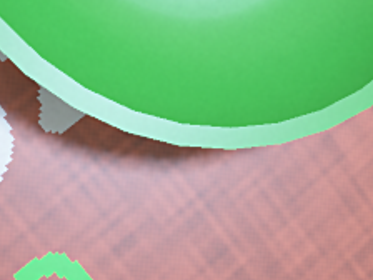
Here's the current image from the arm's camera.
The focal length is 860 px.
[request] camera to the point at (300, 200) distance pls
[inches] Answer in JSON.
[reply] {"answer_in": 5.8}
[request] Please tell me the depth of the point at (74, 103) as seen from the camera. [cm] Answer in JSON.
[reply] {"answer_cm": 11.5}
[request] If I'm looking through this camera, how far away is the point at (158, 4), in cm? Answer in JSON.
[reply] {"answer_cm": 13.7}
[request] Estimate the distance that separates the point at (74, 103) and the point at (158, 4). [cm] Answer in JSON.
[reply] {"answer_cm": 3.0}
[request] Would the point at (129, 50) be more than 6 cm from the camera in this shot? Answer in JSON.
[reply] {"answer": true}
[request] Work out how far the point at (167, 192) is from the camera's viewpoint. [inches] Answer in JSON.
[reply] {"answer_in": 5.6}
